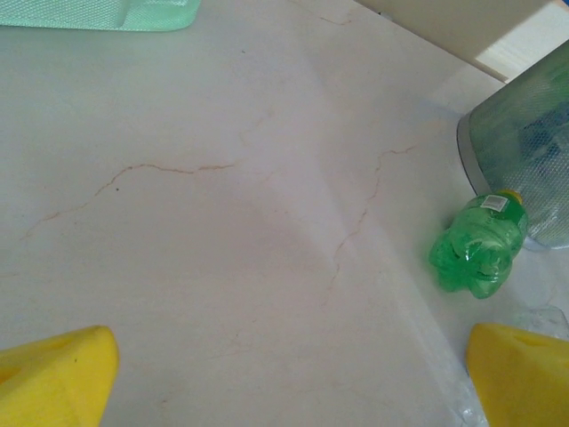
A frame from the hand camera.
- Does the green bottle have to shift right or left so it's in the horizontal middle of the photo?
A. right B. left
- B
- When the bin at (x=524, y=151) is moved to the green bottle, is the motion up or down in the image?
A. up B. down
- B
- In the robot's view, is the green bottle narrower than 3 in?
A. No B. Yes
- B
